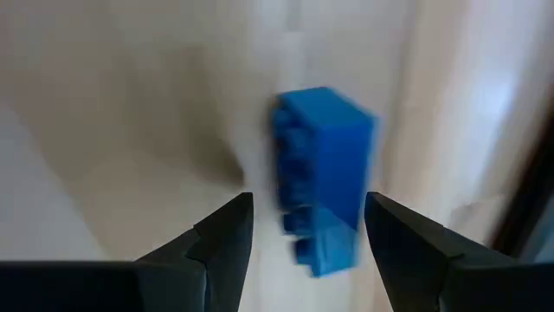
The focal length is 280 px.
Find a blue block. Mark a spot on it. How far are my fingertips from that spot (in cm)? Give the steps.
Where the fingertips would meet: pixel (307, 205), depth ≈ 10.9 cm
Blue block: pixel (322, 126), depth ≈ 7.8 cm
Ahead = object depth − fingertip depth = 7.8 − 10.9 = -3.1 cm
Right of the fingertips ≈ 0.1 cm
Down from the fingertips ≈ -2.7 cm
Straight-line distance = √(ahead² + right² + down²) = √((-3.1)² + 0.1² + (-2.7)²) = 4.1 cm
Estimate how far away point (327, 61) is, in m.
0.10
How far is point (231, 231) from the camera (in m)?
0.08
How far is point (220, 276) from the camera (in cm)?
6.9
